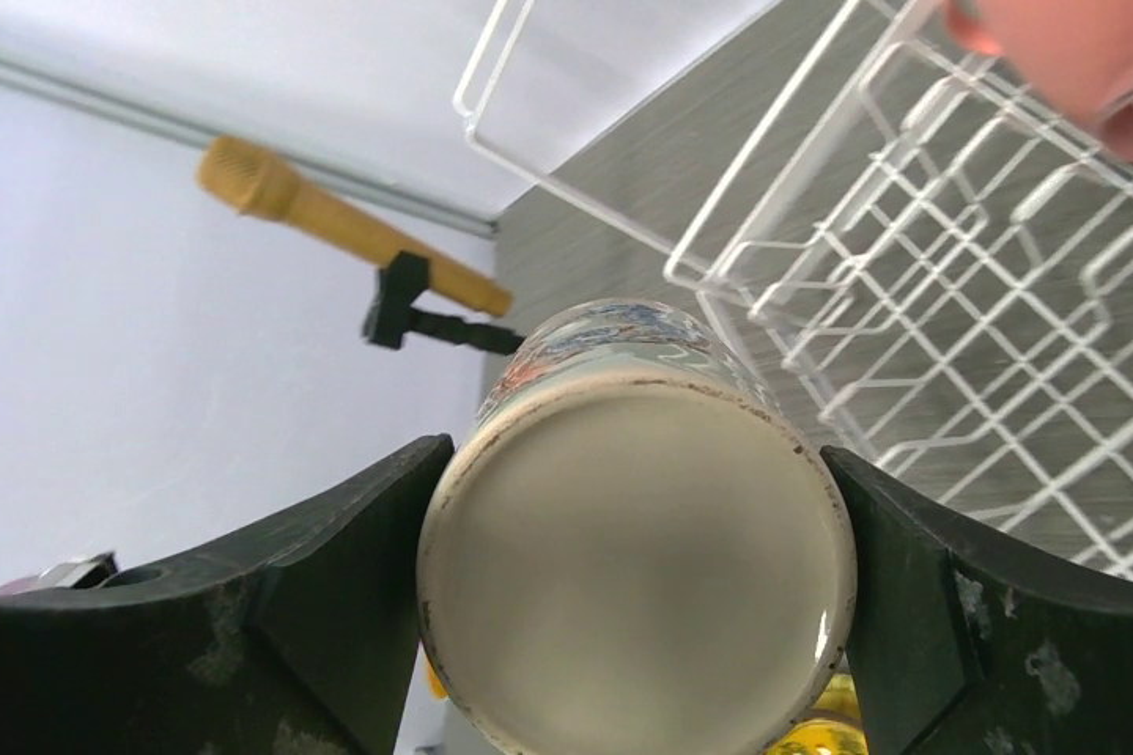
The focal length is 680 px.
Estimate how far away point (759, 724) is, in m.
0.11
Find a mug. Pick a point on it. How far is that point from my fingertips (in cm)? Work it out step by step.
Where the fingertips would meet: at (631, 456), depth: about 14.9 cm
Mug: at (634, 562), depth: about 10.8 cm
Ahead = object depth - fingertip depth = 10.8 - 14.9 = -4.1 cm
Right of the fingertips: about 0.1 cm
Down from the fingertips: about 1.2 cm
Distance = sqrt(ahead^2 + right^2 + down^2) = sqrt((-4.1)^2 + 0.1^2 + 1.2^2) = 4.3 cm
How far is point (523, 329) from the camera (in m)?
0.84
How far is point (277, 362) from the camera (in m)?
0.82
